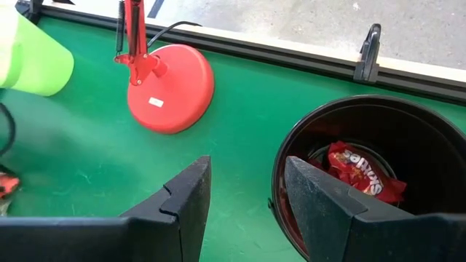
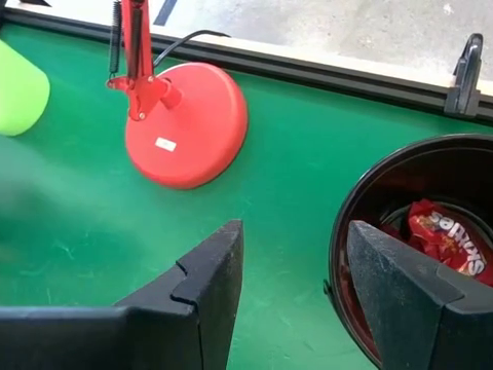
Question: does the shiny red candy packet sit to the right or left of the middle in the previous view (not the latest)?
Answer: right

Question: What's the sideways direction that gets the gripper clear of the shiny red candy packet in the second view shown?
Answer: left

